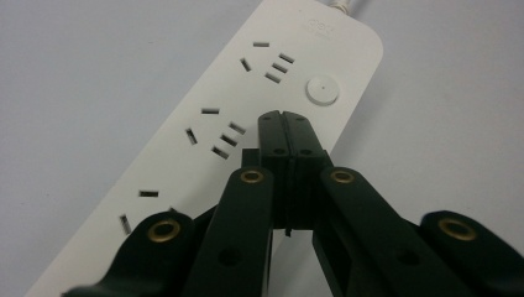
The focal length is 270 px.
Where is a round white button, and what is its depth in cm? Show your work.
Pixel: (321, 90)
Edge pixels: (311, 79), (332, 101)
Size in pixels = √((332 − 311)² + (101 − 79)²) = 30 px
Actual size ≈ 1.4 cm
Distance from the camera = focal length × actual size ÷ size in pixels = 270 × 1.4 ÷ 30 = 12.6 cm
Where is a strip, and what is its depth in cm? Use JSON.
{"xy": [235, 130], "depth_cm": 11.7}
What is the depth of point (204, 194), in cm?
10.7
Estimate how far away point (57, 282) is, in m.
0.10
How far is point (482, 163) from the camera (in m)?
0.14
